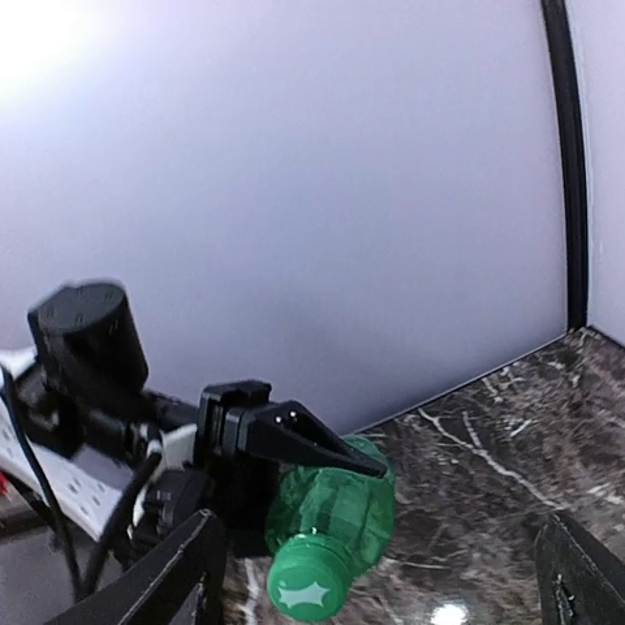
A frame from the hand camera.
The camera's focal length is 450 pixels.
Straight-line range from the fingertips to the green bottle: 10 centimetres.
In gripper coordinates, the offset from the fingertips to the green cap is 3 centimetres to the left, 6 centimetres down and 2 centimetres forward.
